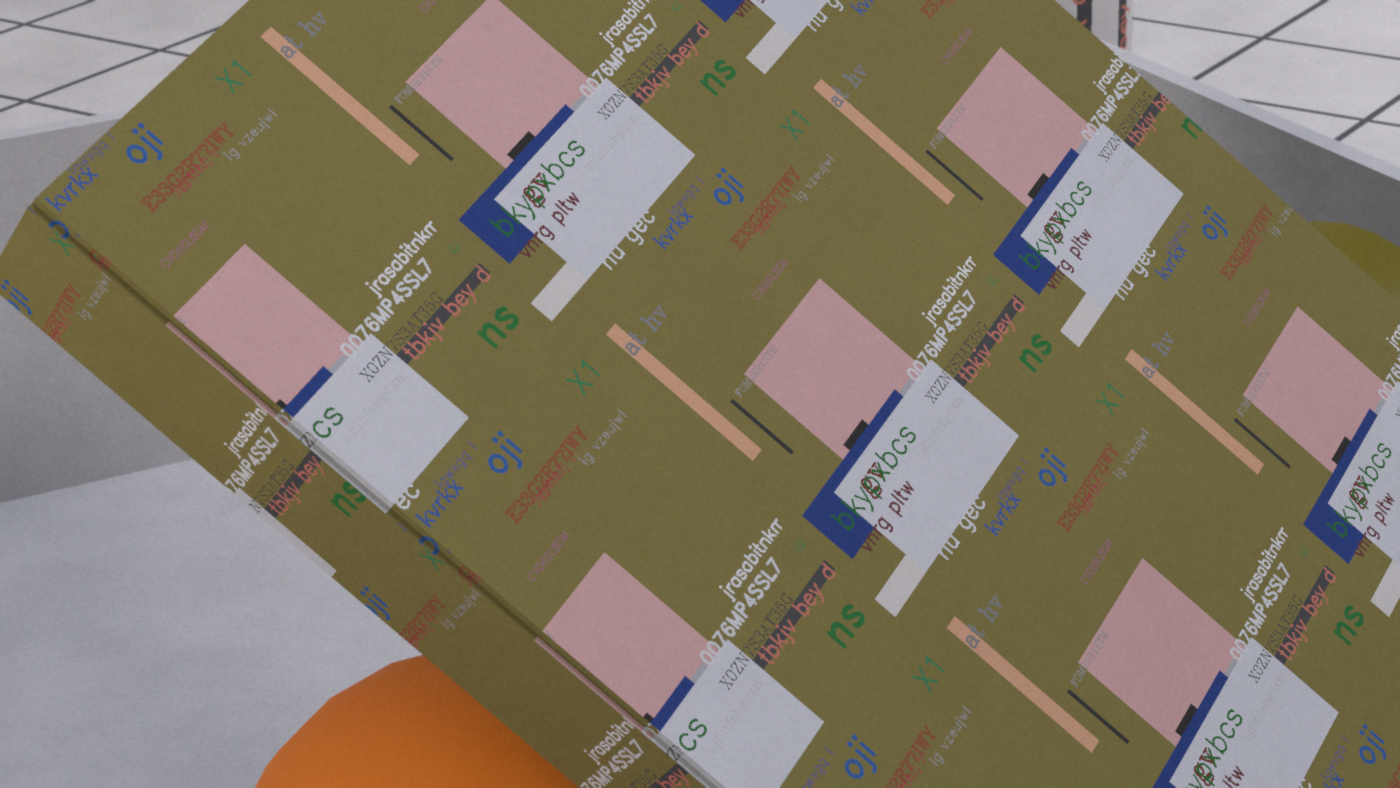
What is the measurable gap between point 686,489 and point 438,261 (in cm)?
3.9

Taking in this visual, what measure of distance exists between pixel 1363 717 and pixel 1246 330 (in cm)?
5.6

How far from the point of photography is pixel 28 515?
2.014 ft

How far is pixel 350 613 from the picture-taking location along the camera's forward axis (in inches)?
22.53

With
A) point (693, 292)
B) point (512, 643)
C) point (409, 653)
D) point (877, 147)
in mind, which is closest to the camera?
point (512, 643)

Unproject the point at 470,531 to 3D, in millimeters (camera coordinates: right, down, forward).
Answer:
(-26, 15, 362)

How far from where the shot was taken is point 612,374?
38.1cm

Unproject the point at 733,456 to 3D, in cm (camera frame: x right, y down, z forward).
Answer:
(0.4, 0.7, 38.3)

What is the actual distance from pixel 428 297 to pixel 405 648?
0.194 metres

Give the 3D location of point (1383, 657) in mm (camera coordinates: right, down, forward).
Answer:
(88, 34, 416)

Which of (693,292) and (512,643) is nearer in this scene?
(512,643)

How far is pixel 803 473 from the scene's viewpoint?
0.387m

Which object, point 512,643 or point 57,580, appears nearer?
point 512,643

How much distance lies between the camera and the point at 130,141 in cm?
36.5

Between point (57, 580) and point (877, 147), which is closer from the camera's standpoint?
point (877, 147)

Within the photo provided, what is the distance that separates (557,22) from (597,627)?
3.27 inches

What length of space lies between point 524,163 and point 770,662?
0.068m

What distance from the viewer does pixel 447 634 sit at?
368 millimetres

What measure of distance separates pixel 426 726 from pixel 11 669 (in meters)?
0.194

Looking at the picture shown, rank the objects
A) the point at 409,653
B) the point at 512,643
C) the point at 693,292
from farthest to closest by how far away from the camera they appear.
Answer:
the point at 409,653, the point at 693,292, the point at 512,643

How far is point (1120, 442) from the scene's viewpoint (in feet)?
1.355

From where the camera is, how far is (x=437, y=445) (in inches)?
14.37

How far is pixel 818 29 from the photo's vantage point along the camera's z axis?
423mm
